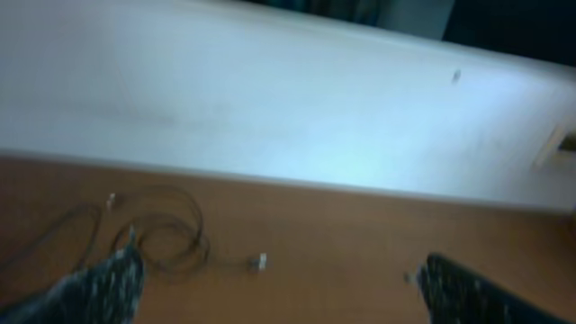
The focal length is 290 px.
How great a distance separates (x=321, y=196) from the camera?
0.720m

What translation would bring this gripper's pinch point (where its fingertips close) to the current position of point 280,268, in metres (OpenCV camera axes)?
(-0.013, 0.147, 0.403)

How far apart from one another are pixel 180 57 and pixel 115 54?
128 mm

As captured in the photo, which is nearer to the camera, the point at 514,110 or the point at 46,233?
the point at 46,233

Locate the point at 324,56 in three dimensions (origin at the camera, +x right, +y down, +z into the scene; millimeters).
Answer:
(77, -227, 624)

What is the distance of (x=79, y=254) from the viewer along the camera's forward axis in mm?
446

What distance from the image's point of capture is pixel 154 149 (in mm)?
691

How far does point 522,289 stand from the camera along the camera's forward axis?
1.856ft

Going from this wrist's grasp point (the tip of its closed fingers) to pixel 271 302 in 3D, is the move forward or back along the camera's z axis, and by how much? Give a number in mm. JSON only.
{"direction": "forward", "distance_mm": 341}

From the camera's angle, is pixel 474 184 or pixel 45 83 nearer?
pixel 45 83

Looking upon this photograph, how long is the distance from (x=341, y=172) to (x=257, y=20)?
416mm

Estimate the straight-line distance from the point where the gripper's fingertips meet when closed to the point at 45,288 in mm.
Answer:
459

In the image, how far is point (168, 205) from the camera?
58.3 centimetres

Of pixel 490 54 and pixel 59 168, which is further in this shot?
pixel 490 54

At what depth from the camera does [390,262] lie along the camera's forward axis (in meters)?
0.560

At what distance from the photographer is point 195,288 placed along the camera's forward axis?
1.422 feet

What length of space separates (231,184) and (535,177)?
86.6 centimetres

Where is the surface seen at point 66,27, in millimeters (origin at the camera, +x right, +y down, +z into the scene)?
(-427, -260, 555)

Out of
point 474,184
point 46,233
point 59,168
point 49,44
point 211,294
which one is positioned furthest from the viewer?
point 474,184

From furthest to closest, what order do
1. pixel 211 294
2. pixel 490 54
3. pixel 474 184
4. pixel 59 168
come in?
pixel 474 184, pixel 490 54, pixel 59 168, pixel 211 294

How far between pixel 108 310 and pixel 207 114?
0.619 m

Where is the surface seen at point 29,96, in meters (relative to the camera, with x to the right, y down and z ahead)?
(-0.546, -0.139, 0.609)

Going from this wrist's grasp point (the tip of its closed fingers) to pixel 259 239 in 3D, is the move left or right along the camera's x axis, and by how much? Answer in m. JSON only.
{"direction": "left", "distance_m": 0.053}

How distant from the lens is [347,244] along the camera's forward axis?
584 millimetres

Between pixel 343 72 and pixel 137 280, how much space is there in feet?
2.054

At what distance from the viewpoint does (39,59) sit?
0.578m

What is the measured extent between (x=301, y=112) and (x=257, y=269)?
0.362 meters
